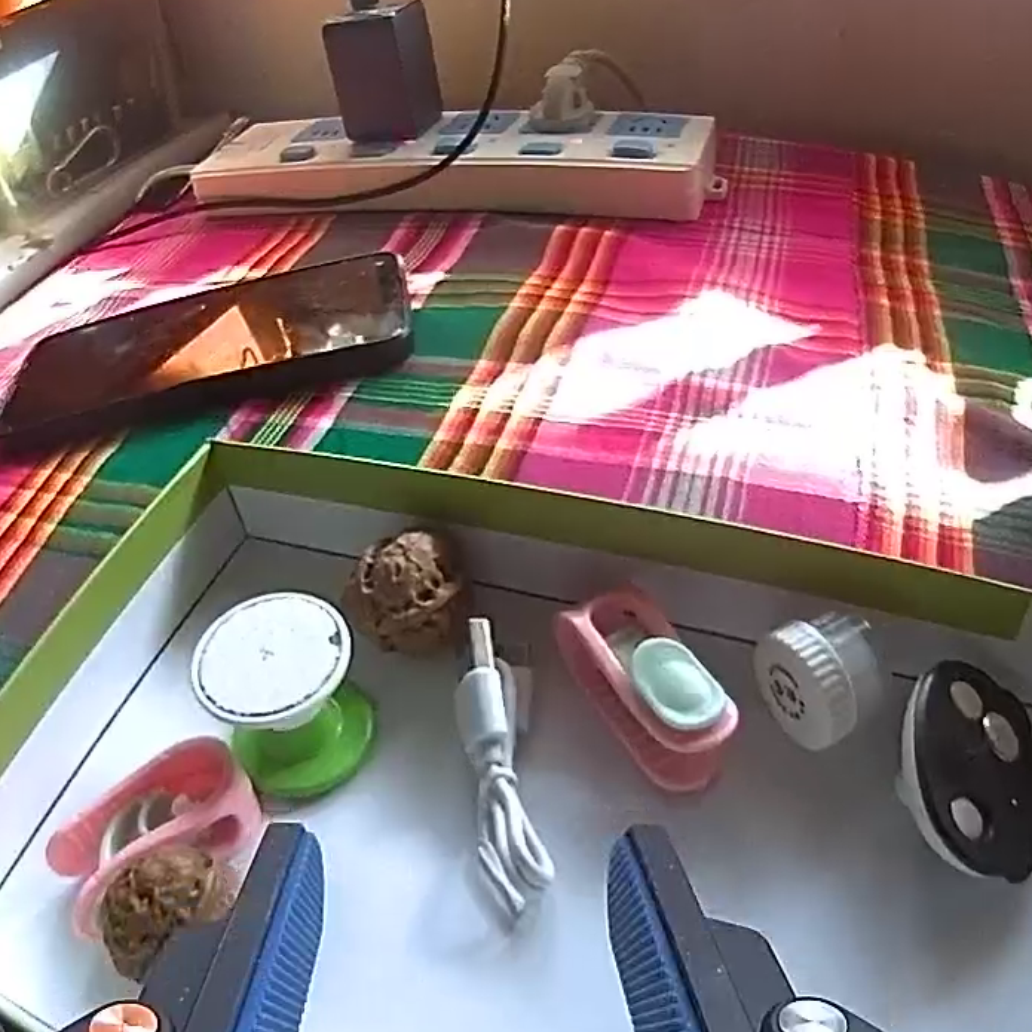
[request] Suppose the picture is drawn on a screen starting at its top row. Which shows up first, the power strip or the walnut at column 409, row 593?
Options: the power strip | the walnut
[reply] the power strip
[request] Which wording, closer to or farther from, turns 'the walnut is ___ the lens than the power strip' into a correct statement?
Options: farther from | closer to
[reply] closer to
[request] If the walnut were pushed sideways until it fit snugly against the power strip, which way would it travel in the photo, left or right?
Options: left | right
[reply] right
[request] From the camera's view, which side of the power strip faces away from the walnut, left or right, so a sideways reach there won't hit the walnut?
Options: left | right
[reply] right
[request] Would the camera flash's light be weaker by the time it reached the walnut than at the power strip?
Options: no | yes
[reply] no
